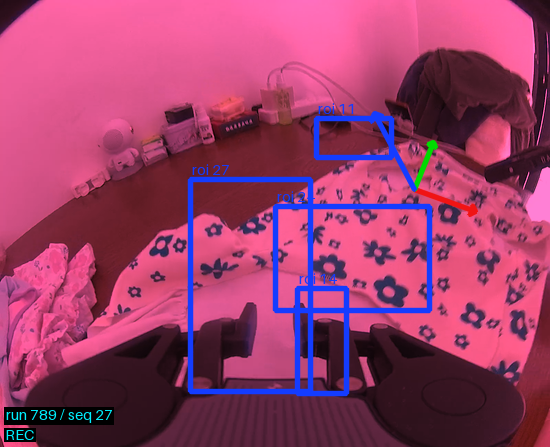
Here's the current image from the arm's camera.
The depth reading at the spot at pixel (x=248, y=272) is 23.1 cm.
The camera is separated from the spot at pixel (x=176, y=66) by 45.6 cm.
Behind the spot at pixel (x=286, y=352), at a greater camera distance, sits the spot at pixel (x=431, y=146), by 24.4 cm.
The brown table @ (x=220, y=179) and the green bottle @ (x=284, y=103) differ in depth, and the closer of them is the brown table.
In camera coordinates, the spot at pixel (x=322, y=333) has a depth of 9.8 cm.
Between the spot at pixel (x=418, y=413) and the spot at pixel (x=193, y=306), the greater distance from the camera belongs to the spot at pixel (x=193, y=306).
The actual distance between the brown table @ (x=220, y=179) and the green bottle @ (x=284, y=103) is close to 29.2 cm.
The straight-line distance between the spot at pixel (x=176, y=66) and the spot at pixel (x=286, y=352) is 62.5 cm.
